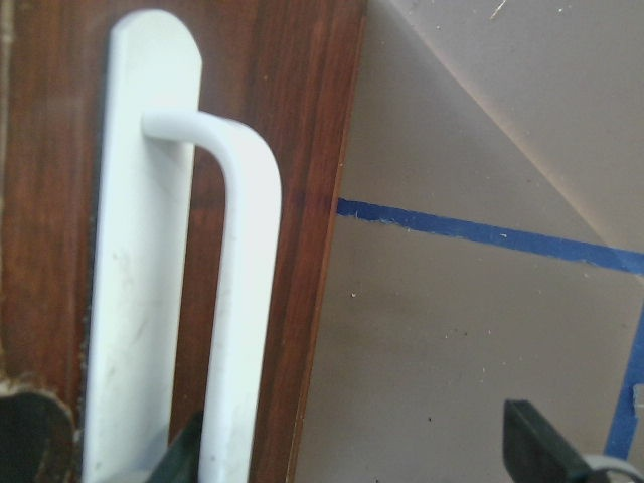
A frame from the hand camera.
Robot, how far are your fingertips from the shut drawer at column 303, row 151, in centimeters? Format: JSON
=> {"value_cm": 11.2}
